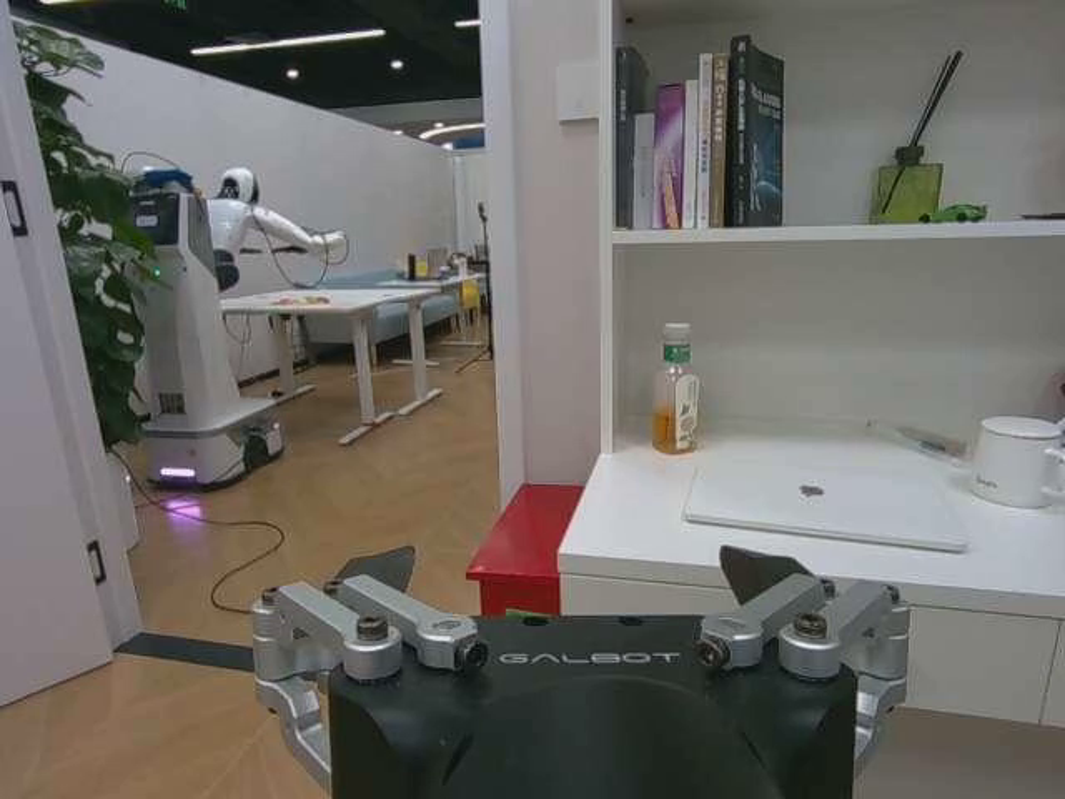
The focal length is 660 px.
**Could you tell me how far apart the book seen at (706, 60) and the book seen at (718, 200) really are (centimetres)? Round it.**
19

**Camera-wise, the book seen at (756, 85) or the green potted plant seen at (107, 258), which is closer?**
book

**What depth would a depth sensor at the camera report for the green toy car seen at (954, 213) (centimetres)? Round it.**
88

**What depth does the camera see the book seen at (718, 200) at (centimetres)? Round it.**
95

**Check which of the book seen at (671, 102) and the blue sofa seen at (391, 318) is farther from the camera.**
blue sofa

